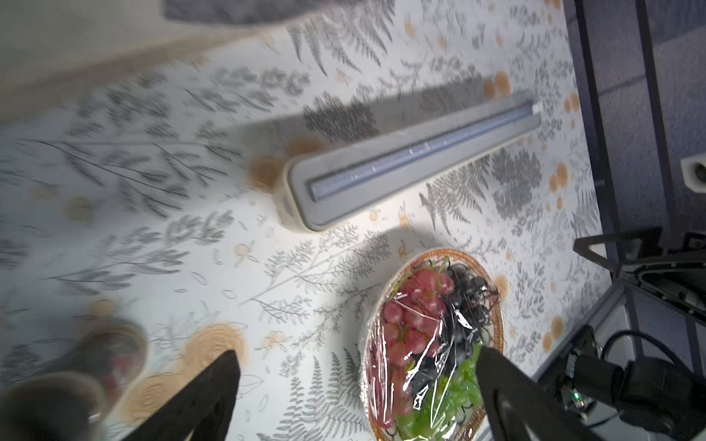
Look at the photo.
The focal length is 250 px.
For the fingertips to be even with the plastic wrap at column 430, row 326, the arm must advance 11.1 cm.
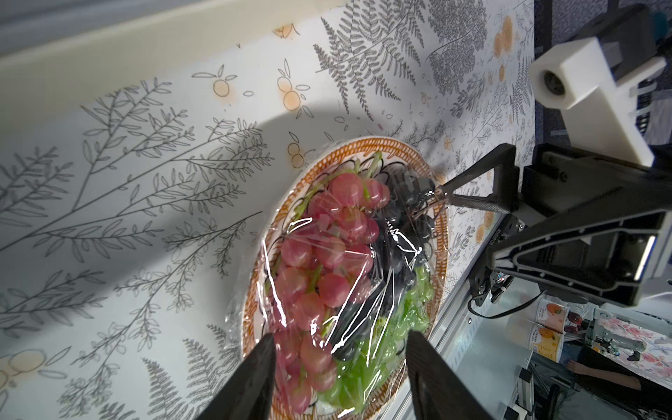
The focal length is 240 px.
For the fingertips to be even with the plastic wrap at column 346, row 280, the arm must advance 4.5 cm.
